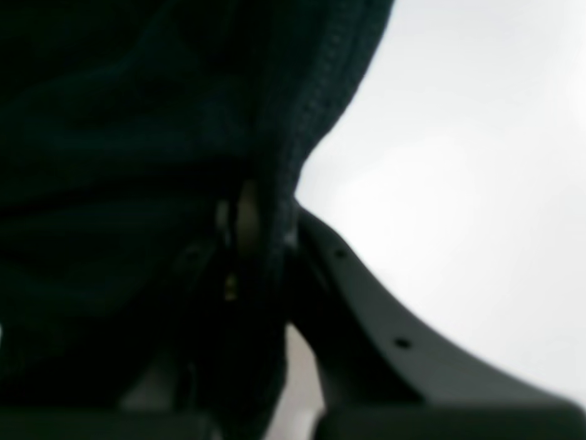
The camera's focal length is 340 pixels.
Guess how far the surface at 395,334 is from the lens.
2.3in
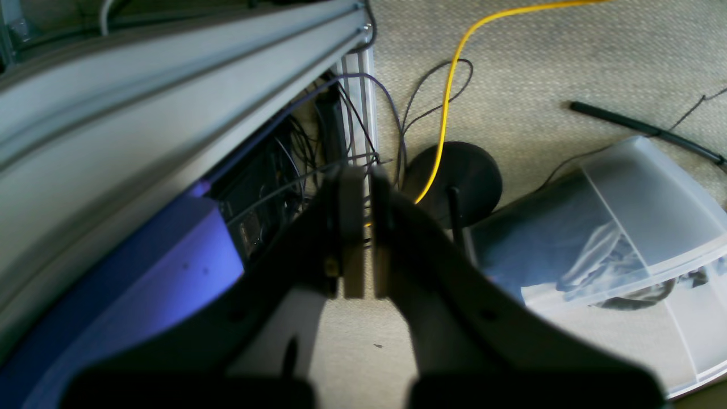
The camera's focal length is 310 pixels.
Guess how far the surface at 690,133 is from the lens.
22.1in
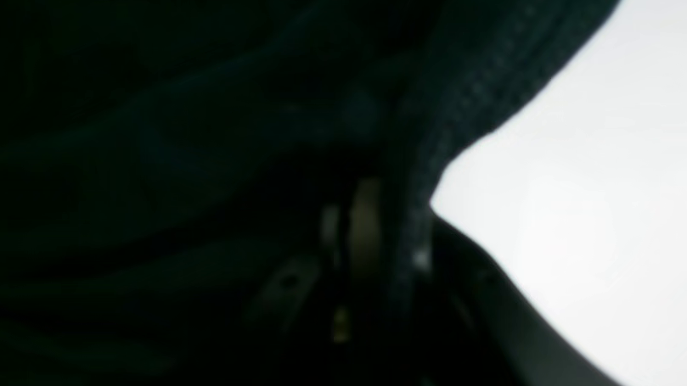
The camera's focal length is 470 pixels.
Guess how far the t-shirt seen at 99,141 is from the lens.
6.7in
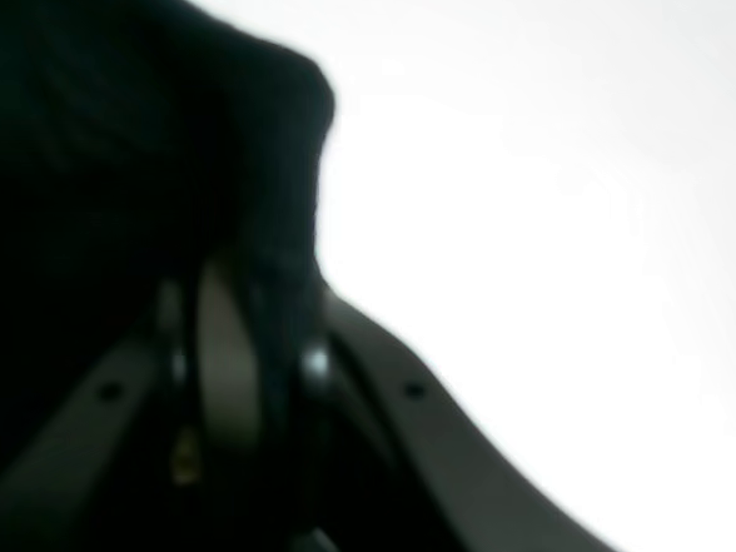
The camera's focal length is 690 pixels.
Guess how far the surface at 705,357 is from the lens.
6.6in
